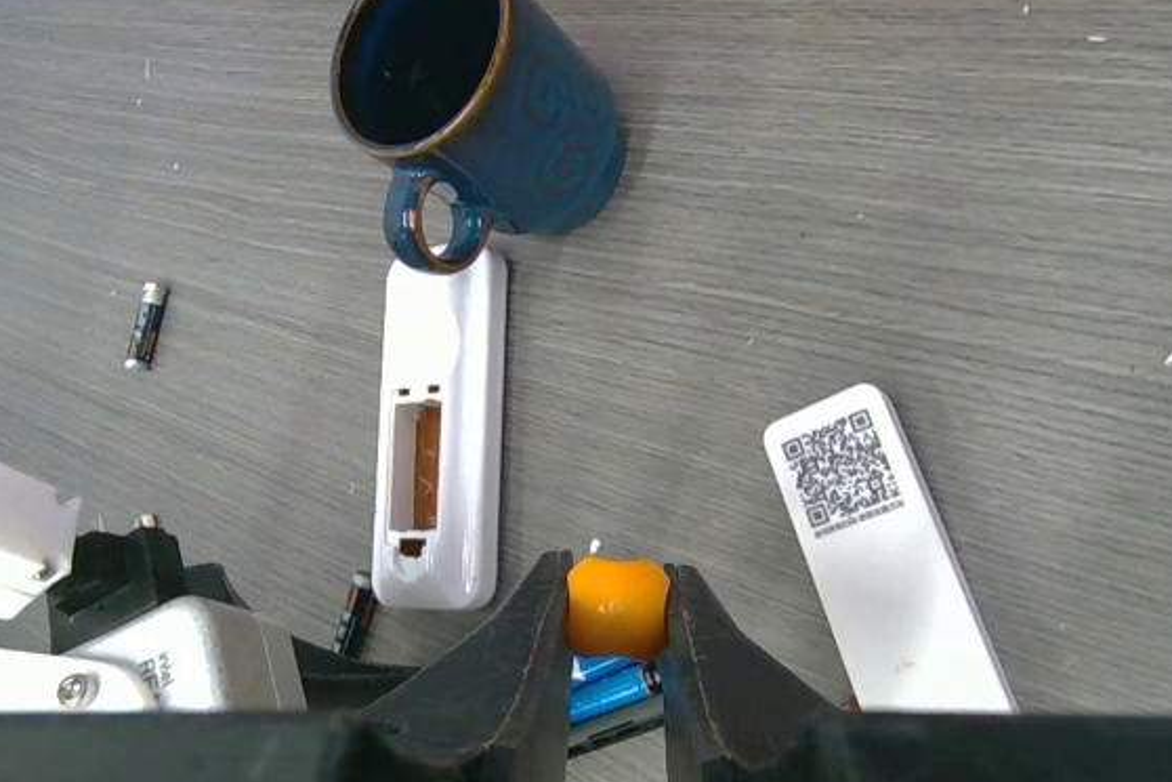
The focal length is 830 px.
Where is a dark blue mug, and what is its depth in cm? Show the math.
Pixel: (412, 99)
Edges: (359, 143), (588, 61)
Apparent size = √((588 - 359)² + (143 - 61)²) = 243 px
Actual size ≈ 7.4 cm
Distance = focal length · actual size / apparent size = 830 · 7.4 / 243 = 25.3 cm
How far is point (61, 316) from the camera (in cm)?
43.9
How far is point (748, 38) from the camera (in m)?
0.268
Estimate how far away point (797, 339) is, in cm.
25.1
